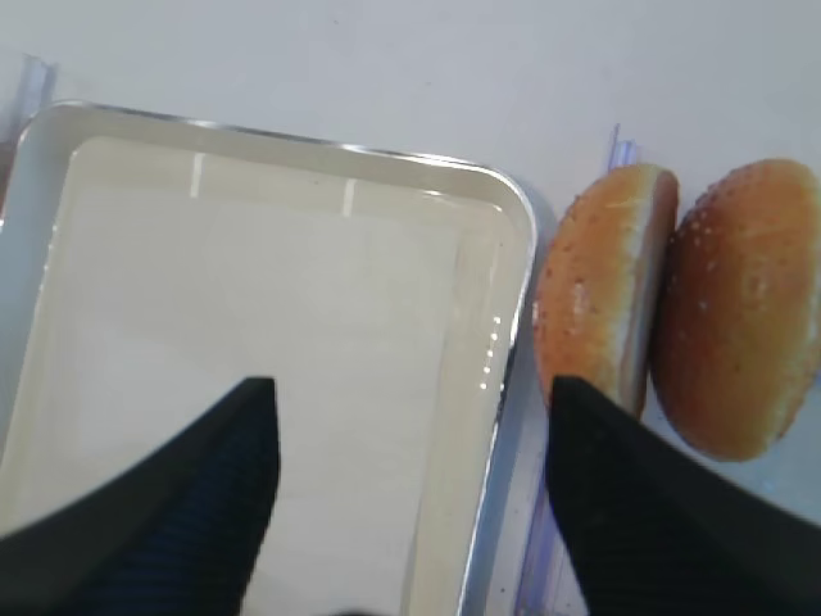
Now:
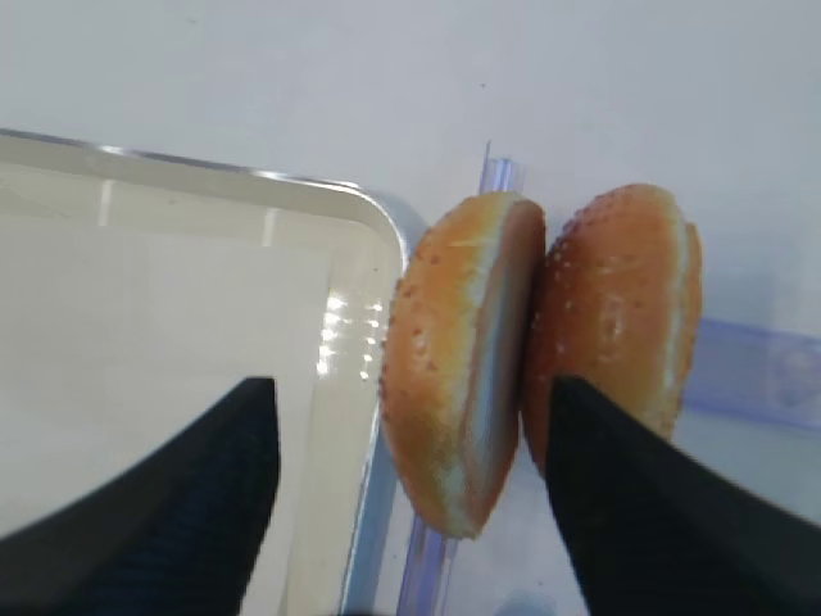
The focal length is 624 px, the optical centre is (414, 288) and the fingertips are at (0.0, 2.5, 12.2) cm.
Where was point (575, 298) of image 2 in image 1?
[718, 259]
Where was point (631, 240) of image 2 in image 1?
[773, 206]
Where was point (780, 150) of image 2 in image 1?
out of view
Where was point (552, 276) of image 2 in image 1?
[690, 242]
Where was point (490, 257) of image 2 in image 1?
[645, 216]
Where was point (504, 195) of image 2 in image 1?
[650, 166]
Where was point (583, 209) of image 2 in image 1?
[718, 182]
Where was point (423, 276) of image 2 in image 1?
[581, 234]
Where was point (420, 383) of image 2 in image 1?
[583, 323]
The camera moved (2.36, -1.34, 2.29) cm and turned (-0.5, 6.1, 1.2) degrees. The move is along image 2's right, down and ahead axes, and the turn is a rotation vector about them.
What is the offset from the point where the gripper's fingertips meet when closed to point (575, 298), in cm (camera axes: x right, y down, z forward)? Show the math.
Same point in image 1: (718, 259)
Lens distortion: small
With the camera's turn undone = (718, 259) rotated by (0.5, -6.1, -1.2) degrees = (639, 250)
Shift in x = 639 - 575 = 64 px
Pixels from centre = 639 - 414 = 225 px
Depth = (focal length · move right - pixels from centre · move ahead) / shift = (624 · 2.36 - 225 · 2.29) / 64 = (1472.64 - 515.25) / 64 = 957.39 / 64 = 15.0 cm
Right of the camera = (x - centre x) · depth / focal length = (575 - 414) · 15.0 / 624 = 3.9 cm
Down from the camera = (y - centre y) · depth / focal length = (298 - 288) · 15.0 / 624 = 0.2 cm
From the fingertips = (right, down, depth) - fingertips = (3.9, 0.2, 15.0) - (0.0, 2.5, 12.2) = (3.9, -2.3, 2.8) cm
Would closing now pinch that exact spot? no
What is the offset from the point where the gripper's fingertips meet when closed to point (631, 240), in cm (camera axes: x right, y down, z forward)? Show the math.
Same point in image 1: (773, 206)
Lens distortion: small
With the camera's turn undone = (773, 206) rotated by (0.5, -6.1, -1.2) degrees = (688, 198)
Shift in x = 688 - 631 = 57 px
Pixels from centre = 688 - 414 = 274 px
Depth = (focal length · move right - pixels from centre · move ahead) / shift = (624 · 2.36 - 274 · 2.29) / 57 = (1472.64 - 627.46) / 57 = 845.18 / 57 = 14.8 cm
Right of the camera = (x - centre x) · depth / focal length = (631 - 414) · 14.8 / 624 = 5.1 cm
Down from the camera = (y - centre y) · depth / focal length = (240 - 288) · 14.8 / 624 = -1.1 cm
From the fingertips = (right, down, depth) - fingertips = (5.1, -1.1, 14.8) - (0.0, 2.5, 12.2) = (5.1, -3.6, 2.6) cm
Would closing now pinch that exact spot? no
